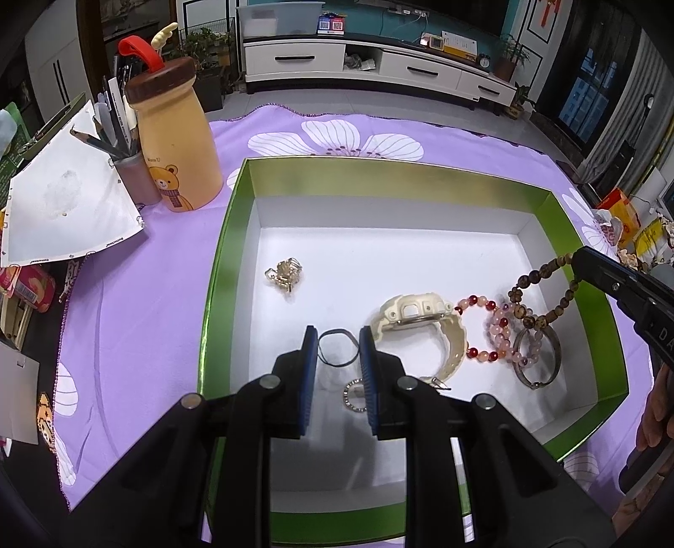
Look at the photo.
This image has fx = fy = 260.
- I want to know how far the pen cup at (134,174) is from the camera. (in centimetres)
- It's about 17.9cm away.
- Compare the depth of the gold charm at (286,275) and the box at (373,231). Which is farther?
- My answer is the box.
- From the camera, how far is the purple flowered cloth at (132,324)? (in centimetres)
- Looks like 15.5cm.
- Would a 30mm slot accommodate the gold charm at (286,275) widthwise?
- Yes.
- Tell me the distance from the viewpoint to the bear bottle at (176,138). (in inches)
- About 6.3in from the camera.
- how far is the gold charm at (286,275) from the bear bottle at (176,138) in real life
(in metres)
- Estimated: 0.146m.
